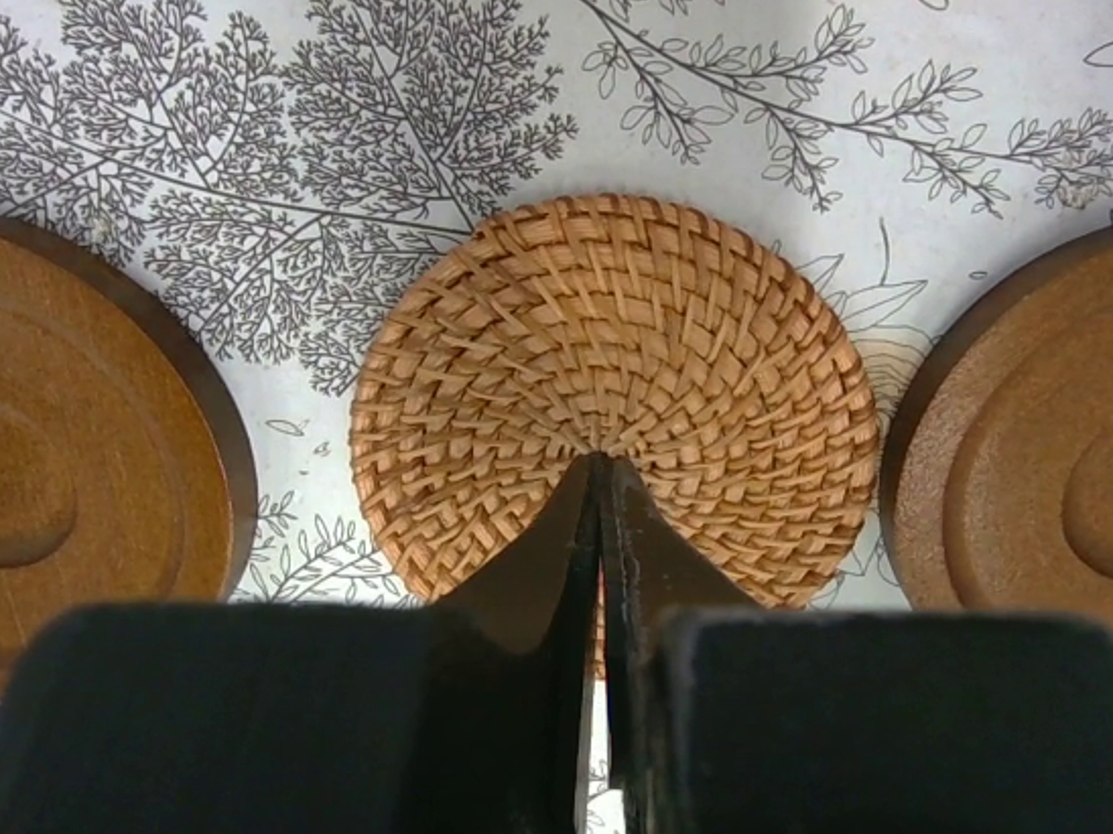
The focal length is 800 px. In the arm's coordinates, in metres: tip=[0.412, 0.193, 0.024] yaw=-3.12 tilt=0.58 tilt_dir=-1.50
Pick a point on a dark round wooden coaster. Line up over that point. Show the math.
Dark round wooden coaster: pixel (1067, 453)
Going straight down, the gripper lands at: (605, 451)
Gap right in the image: about 0.090 m
Gap up in the image: about 0.001 m
Image right, in the arm's axes = (cos(yaw), sin(yaw)) = (cos(-3.12), sin(-3.12)) = (-1.000, -0.022)
Image up, in the arm's axes = (-sin(yaw), cos(yaw)) = (0.022, -1.000)
Move = gap right * image right + gap up * image up = 0.090 * (-1.000, -0.022) + 0.001 * (0.022, -1.000) = (-0.090, -0.003) m
New position = tip + move = (0.412, 0.193) + (-0.090, -0.003) = (0.322, 0.190) m
Length of the move = sqrt((-0.090)^2 + (-0.003)^2) = 0.090 m
Lined up already (within 0.02 m)? 0.090 >= 0.02, so no
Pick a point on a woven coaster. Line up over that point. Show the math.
Woven coaster: pixel (614, 325)
Going straight down, the gripper lands at: (605, 451)
Gap right in the image: about 0.002 m
Gap up in the image: about 0.026 m
Image right, in the arm's axes = (cos(yaw), sin(yaw)) = (cos(-3.12), sin(-3.12)) = (-1.000, -0.022)
Image up, in the arm's axes = (-sin(yaw), cos(yaw)) = (0.022, -1.000)
Move = gap right * image right + gap up * image up = 0.002 * (-1.000, -0.022) + 0.026 * (0.022, -1.000) = (-0.001, -0.026) m
New position = tip + move = (0.412, 0.193) + (-0.001, -0.026) = (0.411, 0.167) m
Length of the move = sqrt((-0.001)^2 + (-0.026)^2) = 0.026 m
Lined up already (within 0.02 m)? 0.026 >= 0.02, so no
